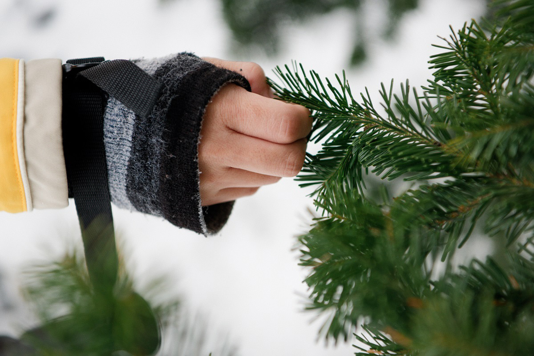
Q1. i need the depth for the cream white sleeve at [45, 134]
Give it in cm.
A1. 31.8

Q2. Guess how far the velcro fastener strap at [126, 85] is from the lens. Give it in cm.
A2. 30.4

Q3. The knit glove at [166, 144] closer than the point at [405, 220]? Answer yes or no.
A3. no

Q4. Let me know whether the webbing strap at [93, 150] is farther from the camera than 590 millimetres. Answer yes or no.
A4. no

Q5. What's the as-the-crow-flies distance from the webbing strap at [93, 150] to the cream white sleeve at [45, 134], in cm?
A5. 3.6

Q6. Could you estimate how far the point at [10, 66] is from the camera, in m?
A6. 0.318

